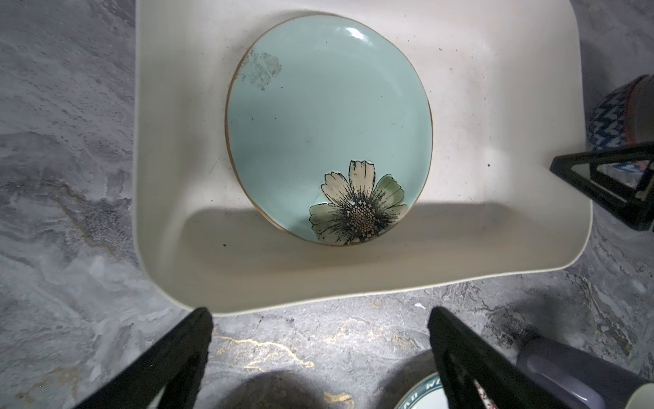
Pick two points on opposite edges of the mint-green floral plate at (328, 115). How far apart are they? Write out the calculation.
Actual size ≈ 20.1 cm
Edges: (225, 130), (432, 130)
Apparent size = 432 - 225 = 207 px
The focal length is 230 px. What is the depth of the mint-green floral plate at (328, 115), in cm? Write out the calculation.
Distance = focal length · actual size / apparent size = 230 · 20.1 / 207 = 22.3 cm
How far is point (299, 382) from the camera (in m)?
0.211
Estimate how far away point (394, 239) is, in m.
0.234
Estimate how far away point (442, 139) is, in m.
0.252
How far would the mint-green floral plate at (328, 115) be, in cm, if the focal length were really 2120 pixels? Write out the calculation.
Distance = focal length · actual size / apparent size = 2120 · 20.1 / 207 = 205.9 cm
